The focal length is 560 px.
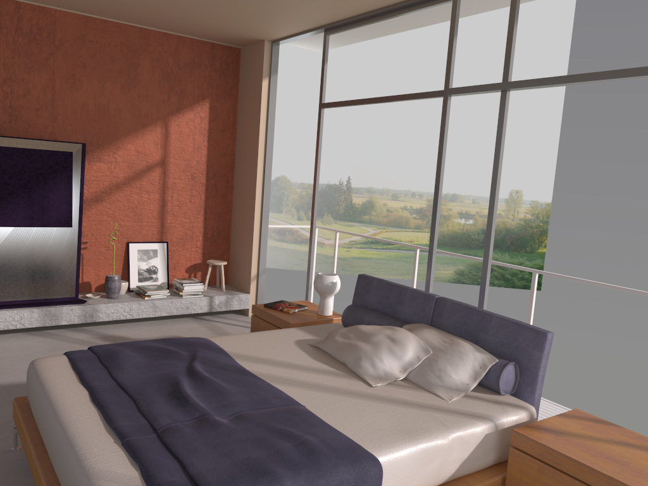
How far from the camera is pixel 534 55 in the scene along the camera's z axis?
72.4 feet

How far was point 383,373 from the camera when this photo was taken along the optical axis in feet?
10.6

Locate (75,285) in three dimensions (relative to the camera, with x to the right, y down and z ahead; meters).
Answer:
(-2.45, 0.42, 5.54)

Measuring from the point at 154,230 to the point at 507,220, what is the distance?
19.0 m

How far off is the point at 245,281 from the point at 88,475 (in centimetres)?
462

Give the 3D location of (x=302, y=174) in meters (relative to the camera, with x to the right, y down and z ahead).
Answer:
(-0.91, -2.85, 23.28)

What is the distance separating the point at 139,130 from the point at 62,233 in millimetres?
1443

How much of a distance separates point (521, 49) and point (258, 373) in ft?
72.9

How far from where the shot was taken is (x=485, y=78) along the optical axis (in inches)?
879

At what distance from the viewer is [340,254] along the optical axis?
23532 mm

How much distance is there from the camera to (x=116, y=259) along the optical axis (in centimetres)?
620

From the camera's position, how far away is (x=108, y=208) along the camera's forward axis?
6080 mm

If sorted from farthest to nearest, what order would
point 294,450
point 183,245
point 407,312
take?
point 183,245 > point 407,312 > point 294,450

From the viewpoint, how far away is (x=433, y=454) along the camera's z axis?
2.53 metres

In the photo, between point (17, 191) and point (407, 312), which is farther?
point (17, 191)

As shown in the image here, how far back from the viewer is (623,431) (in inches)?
109

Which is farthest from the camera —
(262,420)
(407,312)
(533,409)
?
(407,312)

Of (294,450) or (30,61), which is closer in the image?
(294,450)

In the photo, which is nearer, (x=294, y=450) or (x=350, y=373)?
(x=294, y=450)

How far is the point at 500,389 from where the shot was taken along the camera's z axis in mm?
3087

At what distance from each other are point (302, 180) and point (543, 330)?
2050 centimetres

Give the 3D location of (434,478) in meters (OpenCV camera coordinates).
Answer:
(0.50, 1.07, 2.56)

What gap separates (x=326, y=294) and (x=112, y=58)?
3.51m
